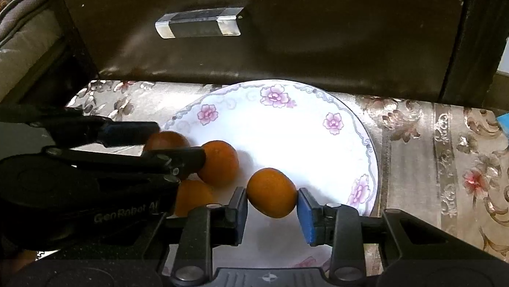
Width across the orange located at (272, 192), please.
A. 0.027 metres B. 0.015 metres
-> A. 0.027 metres
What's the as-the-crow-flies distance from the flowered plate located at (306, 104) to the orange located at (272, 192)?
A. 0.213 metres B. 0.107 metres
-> B. 0.107 metres
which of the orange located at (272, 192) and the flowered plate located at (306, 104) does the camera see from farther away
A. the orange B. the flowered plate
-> B. the flowered plate
